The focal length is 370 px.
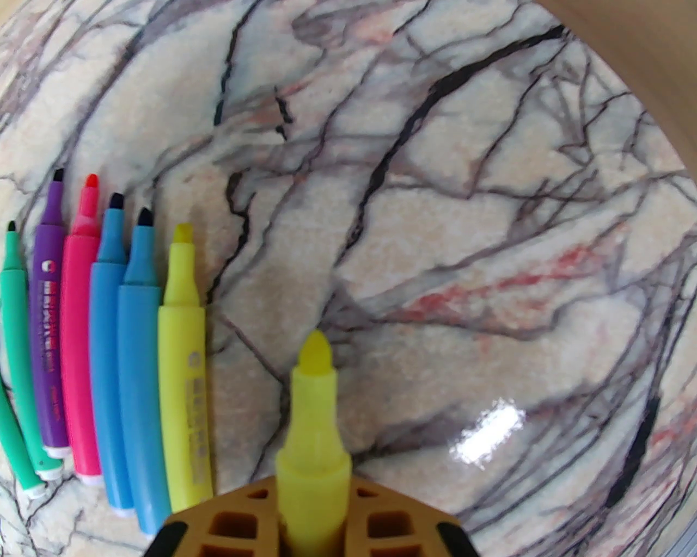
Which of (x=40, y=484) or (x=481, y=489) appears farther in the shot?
(x=40, y=484)

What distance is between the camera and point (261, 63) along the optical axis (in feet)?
0.385

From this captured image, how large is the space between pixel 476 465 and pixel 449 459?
0.010 m

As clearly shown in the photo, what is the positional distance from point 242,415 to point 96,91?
0.157m

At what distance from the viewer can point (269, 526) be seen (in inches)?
2.38

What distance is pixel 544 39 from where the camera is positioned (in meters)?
0.100

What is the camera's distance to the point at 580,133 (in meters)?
0.097

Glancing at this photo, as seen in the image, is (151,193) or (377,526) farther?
(151,193)

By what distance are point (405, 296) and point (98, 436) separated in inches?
4.55

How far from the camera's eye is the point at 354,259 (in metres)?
0.108

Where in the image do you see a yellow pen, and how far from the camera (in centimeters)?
(313,413), 5.9 centimeters

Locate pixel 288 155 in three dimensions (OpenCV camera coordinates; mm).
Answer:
(-8, -41, 113)

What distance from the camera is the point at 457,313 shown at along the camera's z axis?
4.02 inches

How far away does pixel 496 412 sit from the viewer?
9.8 cm

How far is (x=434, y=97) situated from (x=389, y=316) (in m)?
0.075

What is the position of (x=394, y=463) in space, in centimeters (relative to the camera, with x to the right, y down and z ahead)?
(2.5, 5.7, 10.2)

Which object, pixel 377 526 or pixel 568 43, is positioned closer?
pixel 377 526

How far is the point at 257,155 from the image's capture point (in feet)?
0.377
